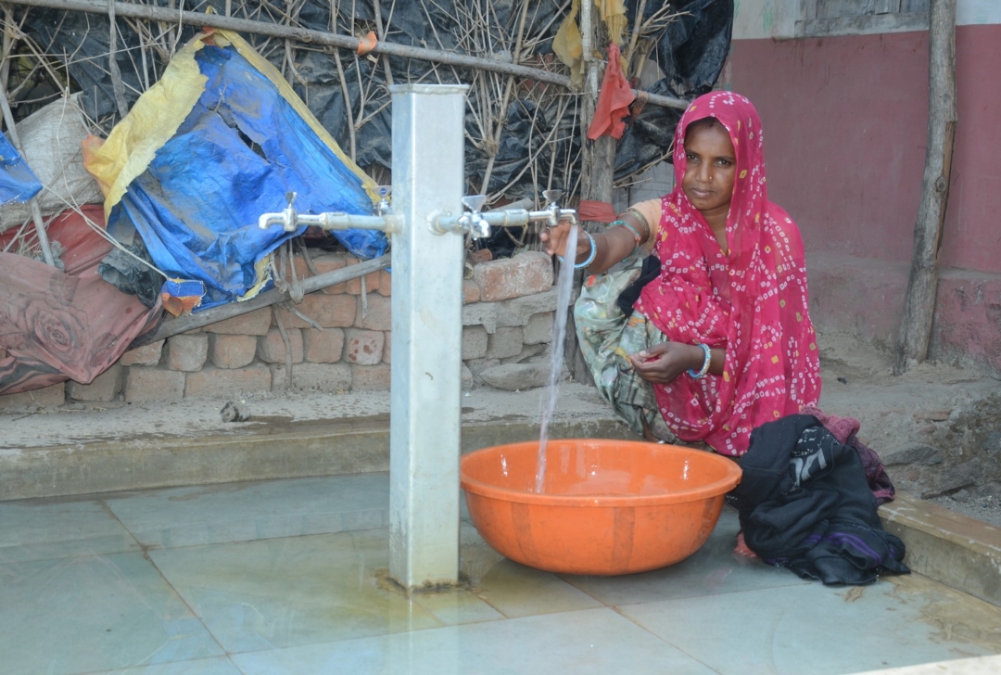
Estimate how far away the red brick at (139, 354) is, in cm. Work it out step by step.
Opposite edges: (119, 362), (162, 348)
True span ≈ 17.4 cm
Span in pixels = √((162 − 119)² + (362 − 348)²) = 45 px
Focal length ≈ 1090 px
Distance = focal length × true span ÷ span in pixels = 1090 × 17.4 ÷ 45 = 421.5 cm
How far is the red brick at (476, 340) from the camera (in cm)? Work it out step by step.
Opposite edges: (474, 325), (474, 359)
True span ≈ 14.5 cm
Span in pixels = 359 − 325 = 34 px
Distance = focal length × true span ÷ span in pixels = 1090 × 14.5 ÷ 34 = 464.9 cm
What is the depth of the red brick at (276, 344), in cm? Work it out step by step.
Opposite edges: (258, 346), (303, 346)
True span ≈ 18.3 cm
Span in pixels = 303 − 258 = 45 px
Distance = focal length × true span ÷ span in pixels = 1090 × 18.3 ÷ 45 = 443.3 cm
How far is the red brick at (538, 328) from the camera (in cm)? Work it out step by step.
Opposite edges: (538, 313), (538, 343)
True span ≈ 13.3 cm
Span in pixels = 343 − 313 = 30 px
Distance = focal length × true span ÷ span in pixels = 1090 × 13.3 ÷ 30 = 483.2 cm
